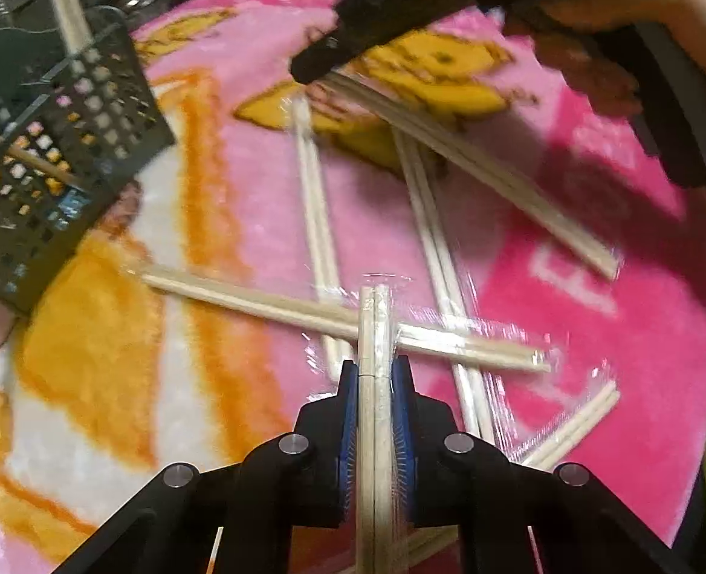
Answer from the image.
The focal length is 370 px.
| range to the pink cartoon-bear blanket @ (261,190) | 20.0 cm |
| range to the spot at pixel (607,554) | 4.1 cm |
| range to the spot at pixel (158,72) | 31.7 cm |
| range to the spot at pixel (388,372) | 11.3 cm |
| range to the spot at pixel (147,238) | 19.3 cm |
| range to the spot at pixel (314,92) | 24.7 cm |
